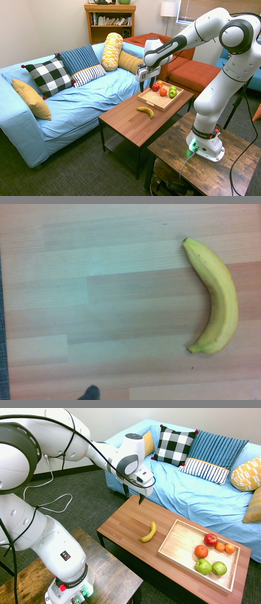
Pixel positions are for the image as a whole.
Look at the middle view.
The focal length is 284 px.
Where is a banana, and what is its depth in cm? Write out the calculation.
Position in the image: (215, 300)
Endpoints: (209, 248), (214, 352)
Apparent span = sqrt((214 - 209)^2 + (352 - 248)^2) = 104 px
Physical span: about 14.8 cm
Depth = focal length * physical span / apparent span = 284 * 14.8 / 104 = 40.4 cm
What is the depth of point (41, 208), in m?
0.45
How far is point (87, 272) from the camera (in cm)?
44.3
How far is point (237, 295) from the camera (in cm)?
43.2
